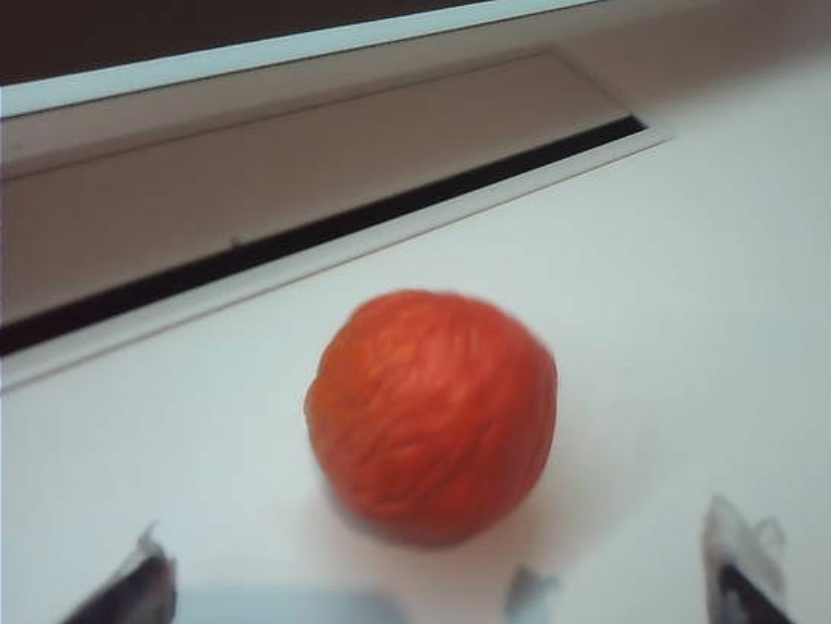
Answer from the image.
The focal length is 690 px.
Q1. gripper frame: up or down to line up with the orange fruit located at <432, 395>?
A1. To aim directly at the orange fruit located at <432, 395>, the end effector must shift, in its own frame, down.

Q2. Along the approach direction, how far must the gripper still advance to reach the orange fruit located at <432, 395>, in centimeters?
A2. The approach-axis offset between the TCP and the orange fruit located at <432, 395> is 7.6 centimeters.

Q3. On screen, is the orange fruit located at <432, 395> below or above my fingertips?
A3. The orange fruit located at <432, 395> appears above the fingertips in the photo.

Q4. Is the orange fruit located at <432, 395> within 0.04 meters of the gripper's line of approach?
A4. Yes

